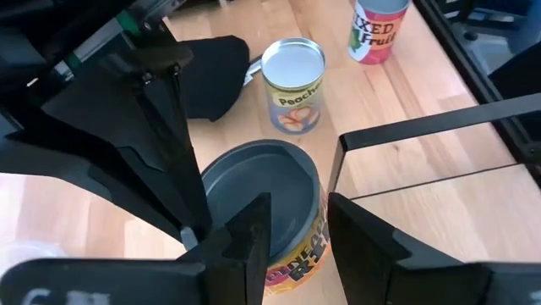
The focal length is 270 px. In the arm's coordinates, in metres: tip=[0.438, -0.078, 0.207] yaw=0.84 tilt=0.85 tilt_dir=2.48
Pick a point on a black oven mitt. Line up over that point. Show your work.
Black oven mitt: pixel (213, 75)
Spot straight below the gripper: (298, 204)
Gap right in the image ≈ -0.105 m
Gap up in the image ≈ 0.239 m
Image right, in the arm's axes = (cos(yaw), sin(yaw)) = (cos(0.84), sin(0.84)) = (0.667, 0.745)
Image up, in the arm's axes = (-sin(yaw), cos(yaw)) = (-0.745, 0.667)
Move = gap right × image right + gap up × image up = -0.105 × (0.667, 0.745) + 0.239 × (-0.745, 0.667) = (-0.248, 0.081) m
Target = tip + move = (0.438, -0.078) + (-0.248, 0.081) = (0.190, 0.003) m
Length of the move = √((-0.248)² + 0.081²) = 0.261 m
Already lined up (within 0.02 m)? 0.261 ≥ 0.02, so no
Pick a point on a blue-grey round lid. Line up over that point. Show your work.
Blue-grey round lid: pixel (267, 166)
Spot straight below the gripper: (298, 204)
Gap right in the image ≈ -0.014 m
Gap up in the image ≈ 0.021 m
Image right, in the arm's axes = (cos(yaw), sin(yaw)) = (cos(0.84), sin(0.84)) = (0.667, 0.745)
Image up, in the arm's axes = (-sin(yaw), cos(yaw)) = (-0.745, 0.667)
Move = gap right × image right + gap up × image up = -0.014 × (0.667, 0.745) + 0.021 × (-0.745, 0.667) = (-0.025, 0.004) m
Target = tip + move = (0.438, -0.078) + (-0.025, 0.004) = (0.413, -0.074) m
Length of the move = √((-0.025)² + 0.004²) = 0.025 m
Already lined up (within 0.02 m)? 0.025 ≥ 0.02, so no
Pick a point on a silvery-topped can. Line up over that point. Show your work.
Silvery-topped can: pixel (293, 58)
Spot straight below the gripper: (298, 204)
Gap right in the image ≈ 0.004 m
Gap up in the image ≈ 0.193 m
Image right, in the arm's axes = (cos(yaw), sin(yaw)) = (cos(0.84), sin(0.84)) = (0.667, 0.745)
Image up, in the arm's axes = (-sin(yaw), cos(yaw)) = (-0.745, 0.667)
Move = gap right × image right + gap up × image up = 0.004 × (0.667, 0.745) + 0.193 × (-0.745, 0.667) = (-0.141, 0.132) m
Target = tip + move = (0.438, -0.078) + (-0.141, 0.132) = (0.297, 0.054) m
Length of the move = √((-0.141)² + 0.132²) = 0.193 m
Already lined up (within 0.02 m)? 0.193 ≥ 0.02, so no
